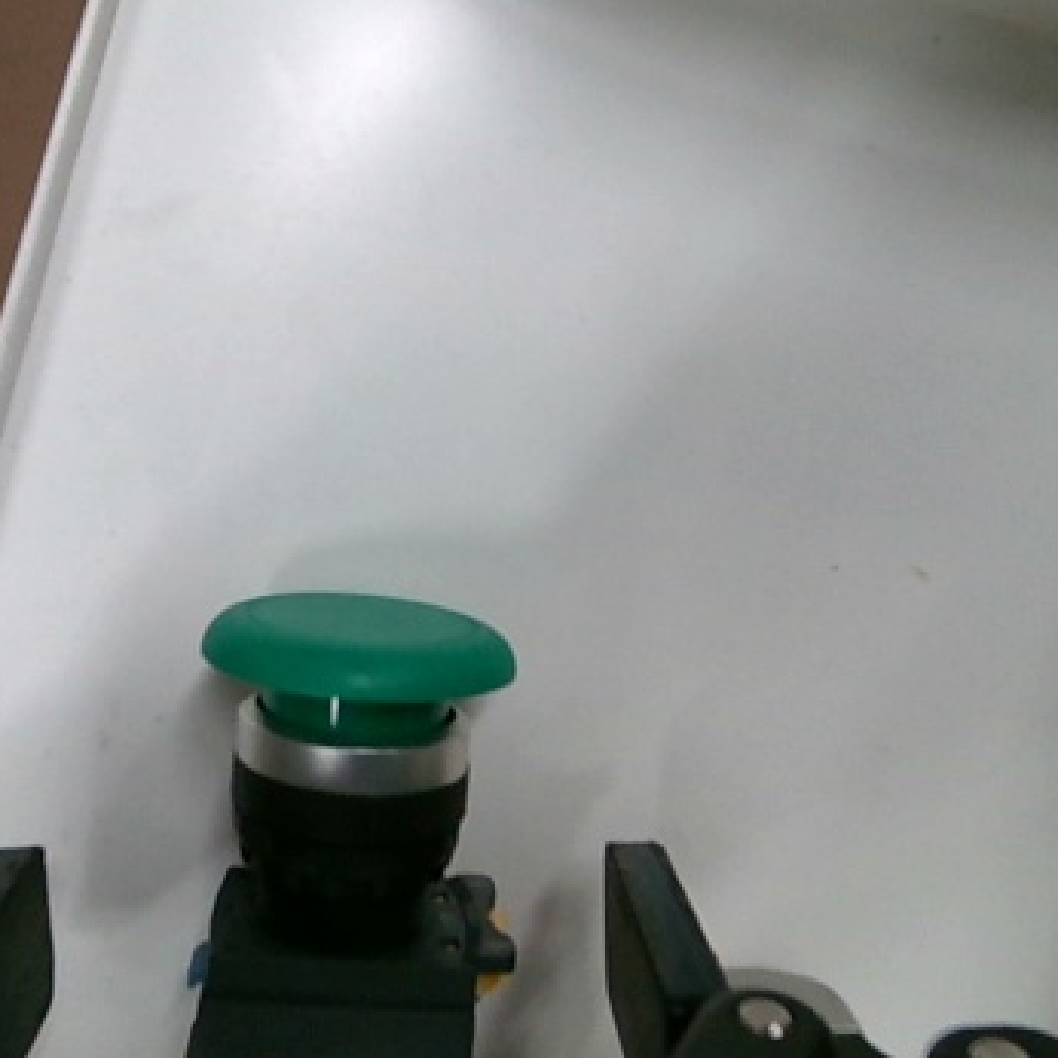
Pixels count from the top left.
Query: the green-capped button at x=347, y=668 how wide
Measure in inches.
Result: 1.3
